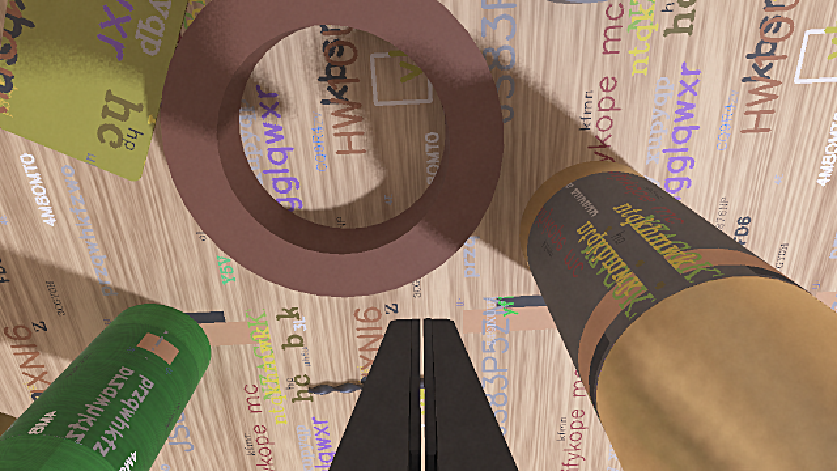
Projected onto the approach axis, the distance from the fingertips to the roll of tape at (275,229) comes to 2.7 in.
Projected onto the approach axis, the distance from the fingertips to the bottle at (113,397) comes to 1.3 in.
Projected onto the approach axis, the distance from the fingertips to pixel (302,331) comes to 3.4 in.
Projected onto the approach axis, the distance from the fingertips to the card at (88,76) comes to 3.5 in.
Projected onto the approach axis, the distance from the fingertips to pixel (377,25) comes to 2.7 in.
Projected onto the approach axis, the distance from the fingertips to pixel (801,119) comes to 3.7 in.
